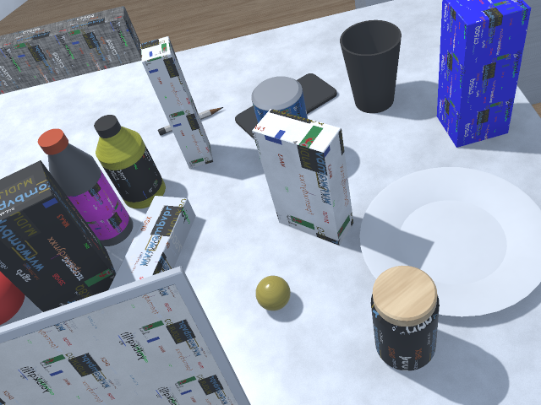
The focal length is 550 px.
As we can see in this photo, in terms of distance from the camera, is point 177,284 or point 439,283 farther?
point 439,283

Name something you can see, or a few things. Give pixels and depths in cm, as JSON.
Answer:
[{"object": "bottle", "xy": [128, 163], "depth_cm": 71.2}, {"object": "box", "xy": [176, 100], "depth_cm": 71.7}, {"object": "jar", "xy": [405, 317], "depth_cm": 47.3}]

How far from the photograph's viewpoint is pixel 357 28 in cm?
77.4

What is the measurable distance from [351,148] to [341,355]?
0.312m

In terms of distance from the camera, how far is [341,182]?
0.612 m

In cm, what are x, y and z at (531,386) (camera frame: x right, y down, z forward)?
(25.2, 17.8, 52.0)

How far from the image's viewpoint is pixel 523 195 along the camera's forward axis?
644mm

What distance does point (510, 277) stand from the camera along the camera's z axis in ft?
1.922

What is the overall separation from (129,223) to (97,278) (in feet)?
0.330

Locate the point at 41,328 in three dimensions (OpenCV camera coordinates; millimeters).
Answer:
(-169, 93, 409)

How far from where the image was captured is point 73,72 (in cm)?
193.7

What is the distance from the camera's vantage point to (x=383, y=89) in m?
0.772

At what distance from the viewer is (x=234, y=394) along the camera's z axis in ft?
1.678

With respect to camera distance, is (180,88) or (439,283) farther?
(180,88)

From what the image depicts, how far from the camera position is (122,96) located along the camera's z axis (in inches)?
37.79

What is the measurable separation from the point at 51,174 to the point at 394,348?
43.3 centimetres

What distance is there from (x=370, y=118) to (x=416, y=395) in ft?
1.357

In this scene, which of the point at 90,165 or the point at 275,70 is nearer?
the point at 90,165
